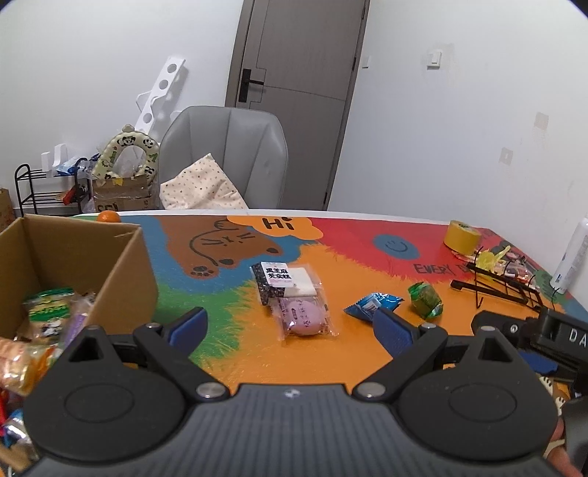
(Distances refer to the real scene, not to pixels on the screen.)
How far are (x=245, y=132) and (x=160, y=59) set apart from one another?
1.09m

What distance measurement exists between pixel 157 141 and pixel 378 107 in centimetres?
141.6

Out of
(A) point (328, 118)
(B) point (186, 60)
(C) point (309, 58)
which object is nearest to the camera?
(B) point (186, 60)

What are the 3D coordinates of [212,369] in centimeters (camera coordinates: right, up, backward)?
(-6.8, -10.7, -21.3)

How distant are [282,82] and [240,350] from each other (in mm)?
1813

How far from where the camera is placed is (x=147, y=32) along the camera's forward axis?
116.9cm

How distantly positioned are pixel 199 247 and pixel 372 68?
1720 millimetres

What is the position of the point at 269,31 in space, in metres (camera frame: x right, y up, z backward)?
(-0.148, 1.398, -1.383)

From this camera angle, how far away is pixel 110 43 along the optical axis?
1111 mm

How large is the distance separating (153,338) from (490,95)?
1178 millimetres

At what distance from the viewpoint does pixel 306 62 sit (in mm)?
1560

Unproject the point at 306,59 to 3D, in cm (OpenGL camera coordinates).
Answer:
(9.8, 126.2, -154.6)

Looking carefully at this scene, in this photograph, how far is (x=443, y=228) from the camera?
2.045 feet

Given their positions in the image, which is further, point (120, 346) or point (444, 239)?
point (444, 239)

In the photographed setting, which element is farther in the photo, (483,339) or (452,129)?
(452,129)

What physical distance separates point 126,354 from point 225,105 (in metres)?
1.82

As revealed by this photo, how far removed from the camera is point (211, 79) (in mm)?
1477

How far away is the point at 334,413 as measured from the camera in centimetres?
5.1

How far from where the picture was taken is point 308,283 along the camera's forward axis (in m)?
0.31

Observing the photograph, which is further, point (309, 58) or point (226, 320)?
point (309, 58)

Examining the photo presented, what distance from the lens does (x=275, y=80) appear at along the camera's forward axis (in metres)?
1.59

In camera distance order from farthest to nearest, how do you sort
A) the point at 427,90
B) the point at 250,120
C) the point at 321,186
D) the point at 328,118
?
the point at 321,186 > the point at 328,118 > the point at 427,90 > the point at 250,120

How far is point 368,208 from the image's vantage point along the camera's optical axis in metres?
1.62
